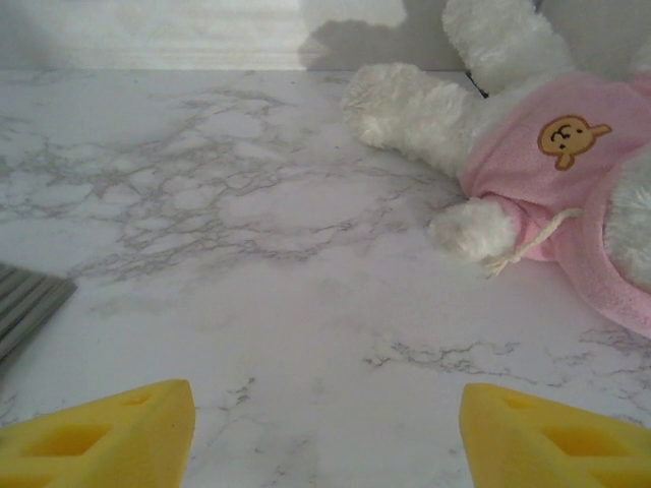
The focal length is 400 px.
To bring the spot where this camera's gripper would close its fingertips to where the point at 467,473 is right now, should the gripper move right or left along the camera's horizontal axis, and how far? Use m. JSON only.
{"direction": "right", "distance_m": 0.070}

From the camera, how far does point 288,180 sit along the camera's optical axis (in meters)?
0.323

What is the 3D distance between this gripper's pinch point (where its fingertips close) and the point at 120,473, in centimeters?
4.5

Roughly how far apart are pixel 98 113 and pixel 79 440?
362 mm

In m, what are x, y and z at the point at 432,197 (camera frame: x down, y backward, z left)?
(-0.040, -0.326, -0.088)

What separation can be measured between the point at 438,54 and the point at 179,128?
0.300 meters

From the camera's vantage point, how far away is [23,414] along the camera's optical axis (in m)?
0.196

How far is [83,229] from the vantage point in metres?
0.273

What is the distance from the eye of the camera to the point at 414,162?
1.159ft

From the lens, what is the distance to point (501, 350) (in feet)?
0.795

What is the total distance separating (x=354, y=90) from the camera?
12.74 inches

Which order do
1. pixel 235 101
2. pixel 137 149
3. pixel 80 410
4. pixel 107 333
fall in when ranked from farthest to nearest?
pixel 235 101 → pixel 137 149 → pixel 107 333 → pixel 80 410

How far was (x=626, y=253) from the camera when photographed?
0.212 meters

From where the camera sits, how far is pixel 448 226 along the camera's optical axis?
0.891 feet

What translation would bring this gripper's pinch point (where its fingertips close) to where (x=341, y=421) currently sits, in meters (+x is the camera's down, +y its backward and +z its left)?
(0.055, -0.115, -0.008)

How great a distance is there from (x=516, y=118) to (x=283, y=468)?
263 millimetres

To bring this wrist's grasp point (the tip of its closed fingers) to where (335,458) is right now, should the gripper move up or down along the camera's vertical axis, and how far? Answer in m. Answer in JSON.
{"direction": "down", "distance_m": 0.068}

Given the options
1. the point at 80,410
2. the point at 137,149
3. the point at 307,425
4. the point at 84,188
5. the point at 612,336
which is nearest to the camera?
the point at 80,410

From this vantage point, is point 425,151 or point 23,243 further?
point 425,151

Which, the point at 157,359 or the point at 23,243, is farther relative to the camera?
the point at 23,243

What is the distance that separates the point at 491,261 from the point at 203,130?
0.861 ft

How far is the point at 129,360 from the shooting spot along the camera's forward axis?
8.57 inches

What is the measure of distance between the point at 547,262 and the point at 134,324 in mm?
280

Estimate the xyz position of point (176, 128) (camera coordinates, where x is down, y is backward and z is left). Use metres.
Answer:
(-0.105, -0.354, 0.132)

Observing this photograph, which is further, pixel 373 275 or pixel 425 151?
pixel 425 151

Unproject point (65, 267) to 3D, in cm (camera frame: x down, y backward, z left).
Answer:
(1.3, -25.2, 16.5)

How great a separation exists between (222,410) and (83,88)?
344mm
